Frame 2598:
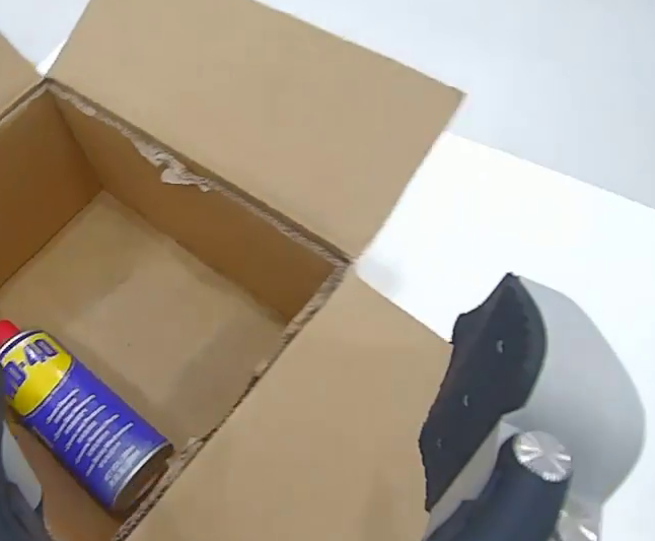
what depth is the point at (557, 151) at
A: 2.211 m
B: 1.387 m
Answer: B
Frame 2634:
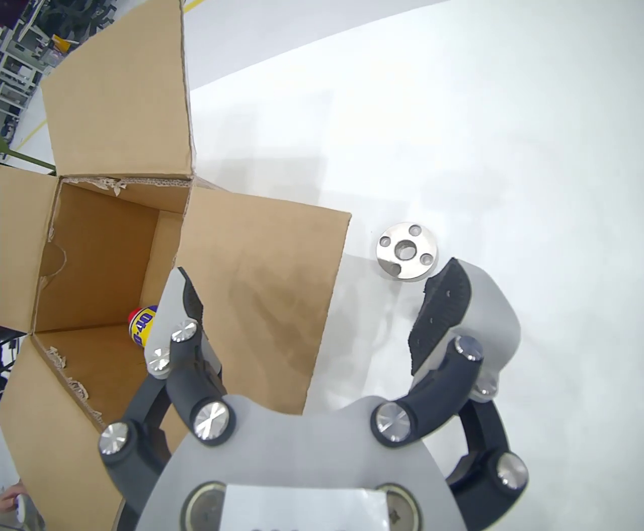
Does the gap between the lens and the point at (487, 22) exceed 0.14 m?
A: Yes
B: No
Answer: A
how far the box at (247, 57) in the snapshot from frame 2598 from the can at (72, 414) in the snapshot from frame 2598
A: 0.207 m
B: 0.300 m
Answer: B
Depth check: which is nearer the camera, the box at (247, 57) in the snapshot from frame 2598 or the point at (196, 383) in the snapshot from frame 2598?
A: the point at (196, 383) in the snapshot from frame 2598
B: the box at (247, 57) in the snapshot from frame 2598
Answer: B
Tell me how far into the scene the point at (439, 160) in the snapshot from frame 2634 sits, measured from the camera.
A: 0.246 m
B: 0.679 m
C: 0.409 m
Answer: A
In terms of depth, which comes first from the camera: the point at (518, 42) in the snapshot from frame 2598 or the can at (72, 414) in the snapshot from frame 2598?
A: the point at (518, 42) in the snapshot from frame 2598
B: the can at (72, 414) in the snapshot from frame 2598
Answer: B
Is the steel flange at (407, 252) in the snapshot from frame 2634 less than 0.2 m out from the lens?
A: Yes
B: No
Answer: B
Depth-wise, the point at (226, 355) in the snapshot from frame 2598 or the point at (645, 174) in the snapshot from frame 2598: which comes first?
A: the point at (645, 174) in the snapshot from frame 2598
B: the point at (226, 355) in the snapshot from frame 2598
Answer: B
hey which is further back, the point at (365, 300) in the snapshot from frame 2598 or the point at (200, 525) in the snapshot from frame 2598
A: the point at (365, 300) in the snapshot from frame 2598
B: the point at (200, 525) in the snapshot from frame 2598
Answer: A
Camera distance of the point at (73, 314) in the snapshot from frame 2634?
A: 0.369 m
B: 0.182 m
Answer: A
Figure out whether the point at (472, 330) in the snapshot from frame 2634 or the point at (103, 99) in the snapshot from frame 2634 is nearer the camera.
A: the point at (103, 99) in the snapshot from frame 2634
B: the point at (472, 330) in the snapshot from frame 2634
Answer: B
